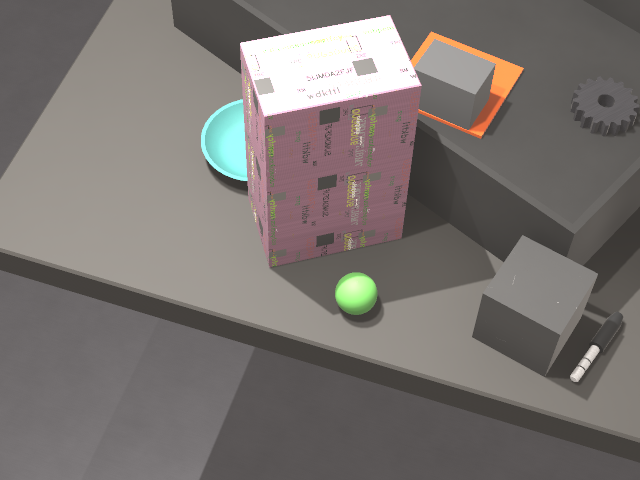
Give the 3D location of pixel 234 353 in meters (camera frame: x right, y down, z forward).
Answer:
(-0.135, 0.179, 1.796)

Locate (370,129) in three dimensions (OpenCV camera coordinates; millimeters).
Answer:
(31, -68, 699)

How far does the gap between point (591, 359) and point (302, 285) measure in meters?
0.200

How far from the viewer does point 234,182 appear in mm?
836

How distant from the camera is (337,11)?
3.072ft

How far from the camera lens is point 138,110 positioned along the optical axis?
0.874m

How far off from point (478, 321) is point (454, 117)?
184 mm

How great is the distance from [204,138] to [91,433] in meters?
0.982

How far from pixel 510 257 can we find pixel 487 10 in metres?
0.288

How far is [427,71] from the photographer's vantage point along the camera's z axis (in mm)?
841

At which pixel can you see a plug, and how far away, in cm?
(598, 344), 75.0 cm

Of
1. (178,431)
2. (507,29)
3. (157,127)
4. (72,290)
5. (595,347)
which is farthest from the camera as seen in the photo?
(178,431)

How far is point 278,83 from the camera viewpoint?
67.7 cm

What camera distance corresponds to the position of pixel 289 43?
0.696 m

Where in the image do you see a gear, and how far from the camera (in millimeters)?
(600, 115), 859 millimeters

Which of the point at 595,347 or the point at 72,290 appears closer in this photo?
the point at 595,347

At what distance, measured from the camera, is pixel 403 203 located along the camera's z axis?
0.774 meters

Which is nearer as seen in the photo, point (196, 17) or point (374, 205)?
point (374, 205)

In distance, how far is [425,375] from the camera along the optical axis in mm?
747
